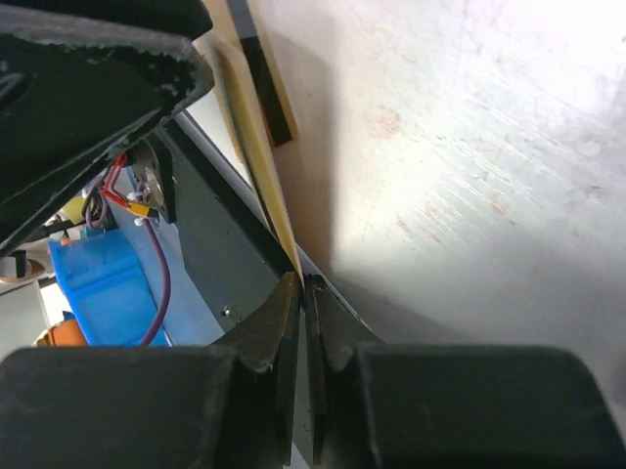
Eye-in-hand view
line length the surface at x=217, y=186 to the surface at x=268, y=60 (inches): 4
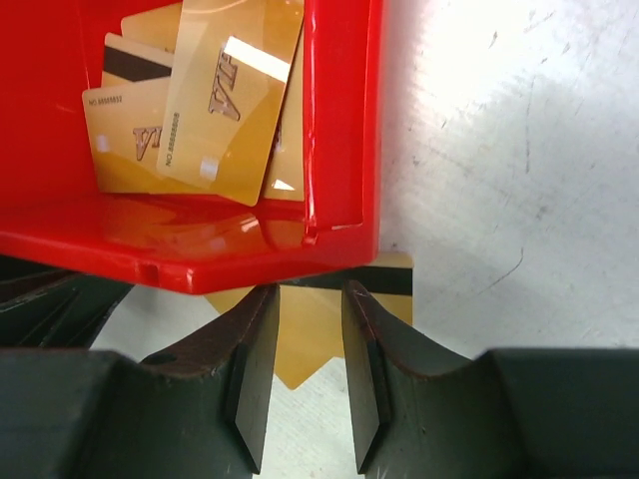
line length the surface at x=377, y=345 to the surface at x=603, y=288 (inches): 4
